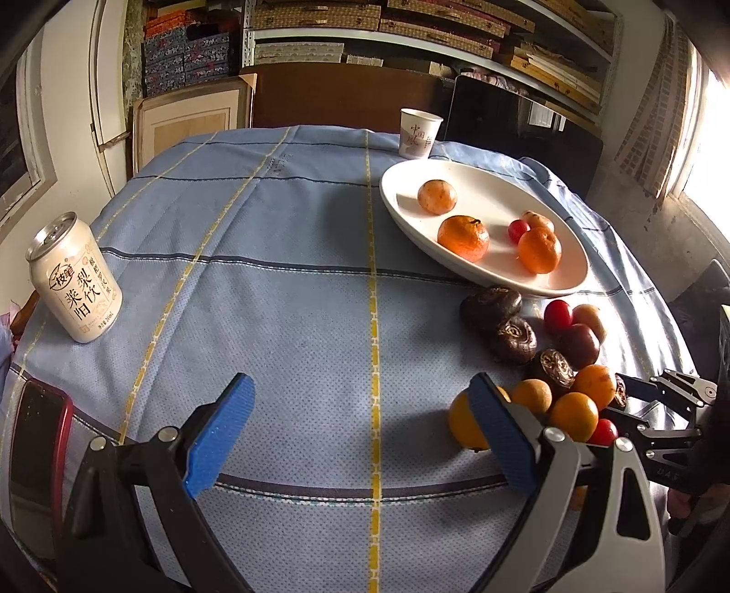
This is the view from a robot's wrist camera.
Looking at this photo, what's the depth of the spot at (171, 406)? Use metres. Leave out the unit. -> 0.134
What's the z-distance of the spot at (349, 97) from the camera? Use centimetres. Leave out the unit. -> 98.7
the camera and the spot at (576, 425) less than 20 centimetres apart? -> Yes
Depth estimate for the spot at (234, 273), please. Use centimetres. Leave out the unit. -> 21.0
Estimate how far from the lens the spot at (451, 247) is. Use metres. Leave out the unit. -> 0.221
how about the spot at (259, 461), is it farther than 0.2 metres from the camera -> No
